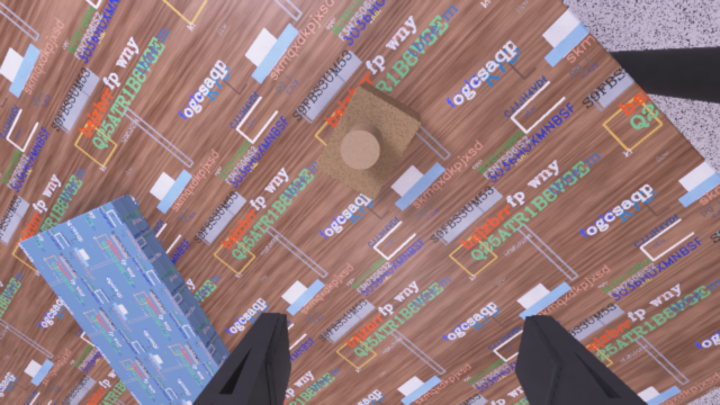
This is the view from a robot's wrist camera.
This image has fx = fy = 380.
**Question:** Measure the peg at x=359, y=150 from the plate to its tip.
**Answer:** 3.1 cm.

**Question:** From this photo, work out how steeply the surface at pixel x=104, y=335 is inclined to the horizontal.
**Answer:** 0 degrees.

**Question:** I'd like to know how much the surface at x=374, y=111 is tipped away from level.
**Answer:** 0 degrees.

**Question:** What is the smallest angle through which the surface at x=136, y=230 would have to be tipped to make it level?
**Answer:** 89 degrees.

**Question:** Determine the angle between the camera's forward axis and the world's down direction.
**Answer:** 21 degrees.

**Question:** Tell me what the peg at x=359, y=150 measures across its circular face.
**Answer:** 2.5 cm.

